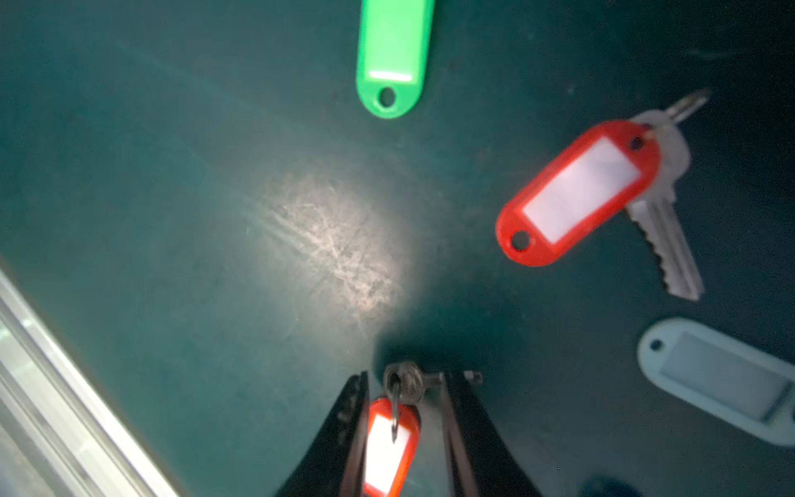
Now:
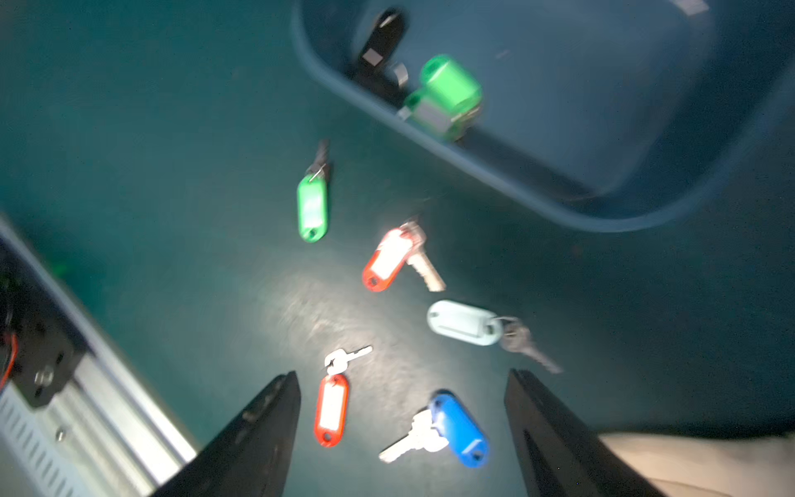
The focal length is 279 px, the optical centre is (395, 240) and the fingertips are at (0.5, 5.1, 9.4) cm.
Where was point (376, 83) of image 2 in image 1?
out of view
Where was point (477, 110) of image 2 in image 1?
out of view
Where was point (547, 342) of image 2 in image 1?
out of view
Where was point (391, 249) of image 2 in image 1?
[590, 171]
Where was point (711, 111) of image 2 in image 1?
out of view
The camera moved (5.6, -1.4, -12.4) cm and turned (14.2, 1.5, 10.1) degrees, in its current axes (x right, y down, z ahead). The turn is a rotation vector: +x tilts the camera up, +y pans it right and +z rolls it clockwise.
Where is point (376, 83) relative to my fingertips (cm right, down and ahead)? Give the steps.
Match in image 1: out of view, so can't triangulate
Depth by eye ≈ 22.0 cm
Right of the camera ≈ -1.5 cm
Down from the camera ≈ -11.6 cm
From the fingertips = (right, down, depth) - fingertips = (-1.5, -11.6, 22.0) - (0.5, 5.1, 9.4) = (-2.0, -16.7, 12.6) cm
Would the fingertips close on that exact spot? no
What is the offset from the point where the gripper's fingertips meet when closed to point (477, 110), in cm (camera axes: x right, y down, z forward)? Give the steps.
Match in image 1: out of view, so can't triangulate
Depth by eye ≈ 21.0 cm
Right of the camera ≈ 6.2 cm
Down from the camera ≈ -9.1 cm
From the fingertips = (right, down, depth) - fingertips = (6.2, -9.1, 21.0) - (0.5, 5.1, 9.4) = (5.7, -14.2, 11.6) cm
Would the fingertips close on that exact spot? no
